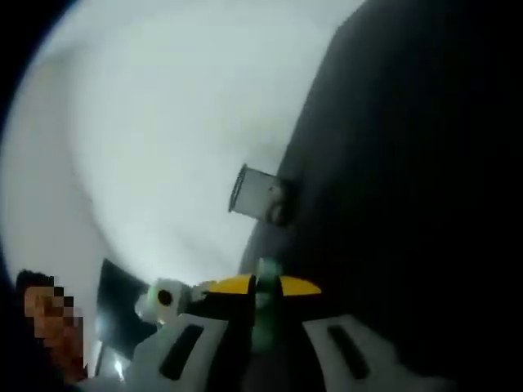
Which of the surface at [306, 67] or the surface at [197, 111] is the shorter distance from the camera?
the surface at [306, 67]

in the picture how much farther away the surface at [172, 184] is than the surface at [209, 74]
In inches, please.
~11.1 inches

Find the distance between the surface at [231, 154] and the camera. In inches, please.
~24.5 inches

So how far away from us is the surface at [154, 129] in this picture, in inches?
~22.5 inches

